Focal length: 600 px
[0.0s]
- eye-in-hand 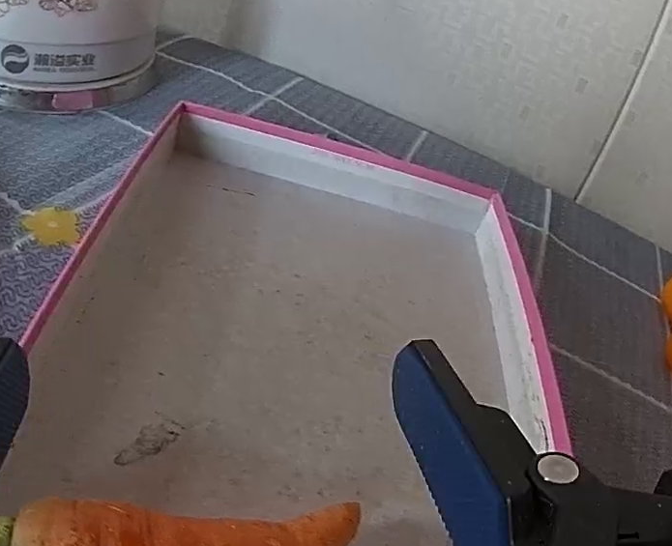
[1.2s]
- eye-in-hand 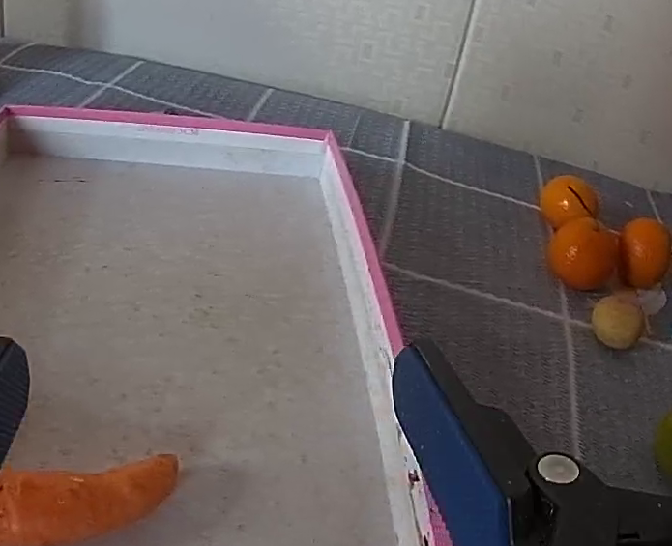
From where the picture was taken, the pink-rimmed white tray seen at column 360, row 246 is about 26 cm away.
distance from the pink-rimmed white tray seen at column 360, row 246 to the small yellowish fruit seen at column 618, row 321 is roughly 14 cm
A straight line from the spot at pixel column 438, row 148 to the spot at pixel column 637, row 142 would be 18 cm long.
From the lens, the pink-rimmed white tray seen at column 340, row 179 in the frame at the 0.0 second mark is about 33 cm away.
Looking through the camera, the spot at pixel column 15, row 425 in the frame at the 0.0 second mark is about 10 cm away.
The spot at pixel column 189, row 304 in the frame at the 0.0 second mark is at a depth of 24 cm.
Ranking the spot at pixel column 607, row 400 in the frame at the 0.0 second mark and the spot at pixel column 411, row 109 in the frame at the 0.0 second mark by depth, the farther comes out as the spot at pixel column 411, row 109 in the frame at the 0.0 second mark.
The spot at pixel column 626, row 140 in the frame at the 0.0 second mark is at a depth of 41 cm.
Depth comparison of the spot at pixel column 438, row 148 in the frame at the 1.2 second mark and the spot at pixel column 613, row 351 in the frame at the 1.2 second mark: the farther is the spot at pixel column 438, row 148 in the frame at the 1.2 second mark.
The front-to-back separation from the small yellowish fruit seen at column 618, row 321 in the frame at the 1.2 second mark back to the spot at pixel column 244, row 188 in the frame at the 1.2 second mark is 5 cm.
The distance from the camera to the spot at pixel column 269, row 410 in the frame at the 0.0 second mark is 22 cm.
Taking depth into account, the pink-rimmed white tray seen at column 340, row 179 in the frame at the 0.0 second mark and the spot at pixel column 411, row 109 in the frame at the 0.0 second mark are 16 cm apart.
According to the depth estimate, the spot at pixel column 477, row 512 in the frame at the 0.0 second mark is 8 cm from the camera.
